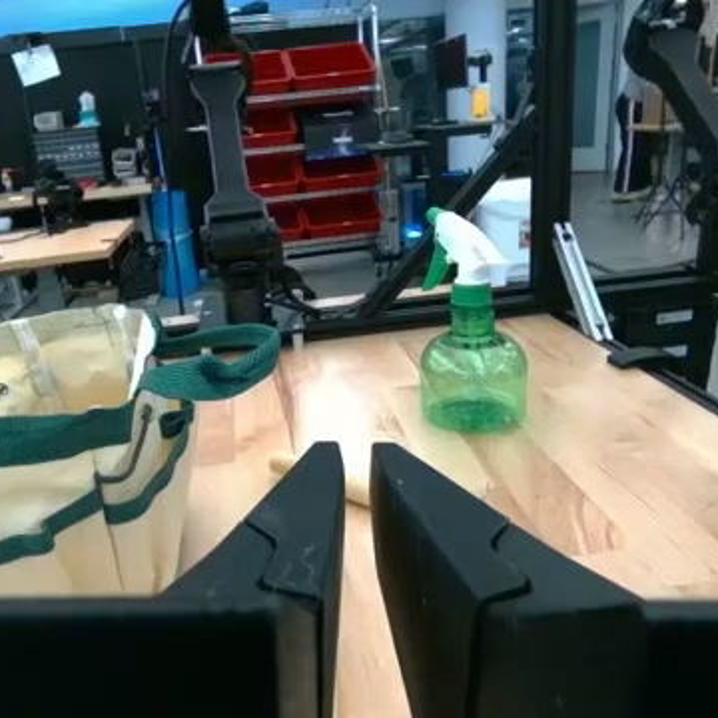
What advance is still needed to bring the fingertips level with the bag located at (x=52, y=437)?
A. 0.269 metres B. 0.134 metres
B.

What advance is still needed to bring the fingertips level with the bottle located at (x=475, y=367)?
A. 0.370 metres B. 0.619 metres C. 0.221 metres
A.

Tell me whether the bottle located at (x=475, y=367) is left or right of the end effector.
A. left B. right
B.

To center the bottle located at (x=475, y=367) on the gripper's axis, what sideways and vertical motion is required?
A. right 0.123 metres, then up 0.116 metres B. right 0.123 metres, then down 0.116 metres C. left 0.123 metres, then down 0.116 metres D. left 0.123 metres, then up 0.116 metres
B.

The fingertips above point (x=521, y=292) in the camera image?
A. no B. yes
A.

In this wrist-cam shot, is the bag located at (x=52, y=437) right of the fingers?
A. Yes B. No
B.

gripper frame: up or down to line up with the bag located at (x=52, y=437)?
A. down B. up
A.

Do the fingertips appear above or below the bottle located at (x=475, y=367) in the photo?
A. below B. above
A.

